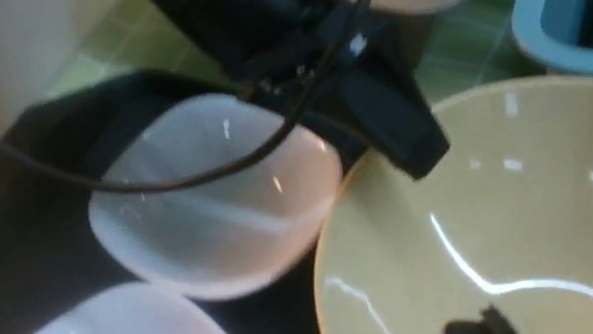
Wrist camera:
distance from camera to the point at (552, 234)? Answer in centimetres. 43.4
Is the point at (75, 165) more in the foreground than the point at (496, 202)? no
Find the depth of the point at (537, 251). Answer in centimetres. 43.7
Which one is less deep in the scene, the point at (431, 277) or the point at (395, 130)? point at (395, 130)
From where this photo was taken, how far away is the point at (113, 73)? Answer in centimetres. 58.2
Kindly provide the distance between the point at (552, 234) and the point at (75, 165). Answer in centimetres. 28.3
